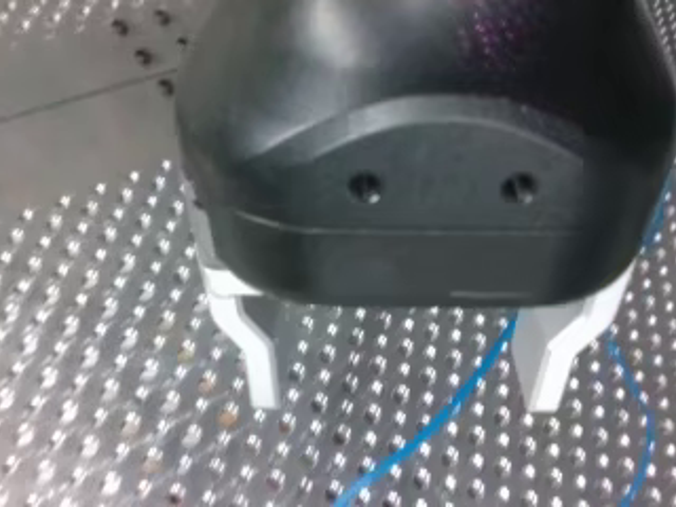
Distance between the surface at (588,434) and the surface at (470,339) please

9.0cm

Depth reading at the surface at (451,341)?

37.6cm

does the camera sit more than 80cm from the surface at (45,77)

No

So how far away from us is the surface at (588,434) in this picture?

37.6cm

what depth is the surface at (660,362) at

41.5cm

